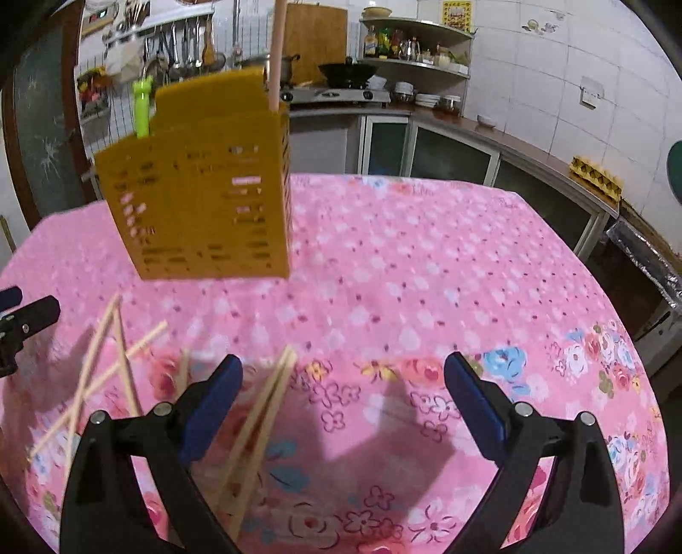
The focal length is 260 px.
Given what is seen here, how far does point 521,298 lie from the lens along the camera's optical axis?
0.686 feet

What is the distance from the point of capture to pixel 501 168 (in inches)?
34.45

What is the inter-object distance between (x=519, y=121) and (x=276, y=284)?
168.5 centimetres

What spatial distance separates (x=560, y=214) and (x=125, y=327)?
1.226 meters

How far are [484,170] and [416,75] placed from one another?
1090 millimetres

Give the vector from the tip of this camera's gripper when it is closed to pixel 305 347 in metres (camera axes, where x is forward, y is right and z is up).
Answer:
(0.037, -0.025, -0.007)

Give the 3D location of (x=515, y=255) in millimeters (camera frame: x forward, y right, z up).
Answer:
(258, 202, 29)

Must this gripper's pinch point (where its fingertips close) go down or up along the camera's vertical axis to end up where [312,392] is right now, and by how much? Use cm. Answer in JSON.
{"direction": "down", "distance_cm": 3.0}

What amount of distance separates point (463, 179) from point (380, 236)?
1.070m

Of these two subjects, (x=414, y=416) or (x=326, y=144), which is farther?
(x=326, y=144)

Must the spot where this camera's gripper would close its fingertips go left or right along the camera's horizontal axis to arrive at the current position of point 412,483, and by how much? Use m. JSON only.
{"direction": "right", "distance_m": 0.036}

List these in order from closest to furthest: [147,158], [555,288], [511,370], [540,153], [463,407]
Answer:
[463,407] < [147,158] < [511,370] < [555,288] < [540,153]

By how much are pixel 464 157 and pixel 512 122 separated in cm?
60.7

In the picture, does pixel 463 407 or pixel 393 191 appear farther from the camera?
pixel 393 191

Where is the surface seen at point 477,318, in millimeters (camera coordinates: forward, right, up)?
(191, 109, -31)

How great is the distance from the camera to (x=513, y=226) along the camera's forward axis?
30.6 centimetres

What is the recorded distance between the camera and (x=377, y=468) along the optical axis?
0.113 m

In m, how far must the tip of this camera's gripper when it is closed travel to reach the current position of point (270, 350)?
0.059

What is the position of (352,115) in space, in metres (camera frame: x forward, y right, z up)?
(1.056, 0.048, 0.767)

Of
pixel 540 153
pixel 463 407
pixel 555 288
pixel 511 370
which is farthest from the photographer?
pixel 540 153

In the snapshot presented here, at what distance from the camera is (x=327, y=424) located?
0.131m

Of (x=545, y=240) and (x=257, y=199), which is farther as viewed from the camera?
(x=545, y=240)

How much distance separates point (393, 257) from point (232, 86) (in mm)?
210

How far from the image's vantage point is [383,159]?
4.165ft

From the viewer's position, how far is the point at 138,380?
0.430 ft

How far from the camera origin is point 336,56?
1.191 metres

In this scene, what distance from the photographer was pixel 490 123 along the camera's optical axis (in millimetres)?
1199
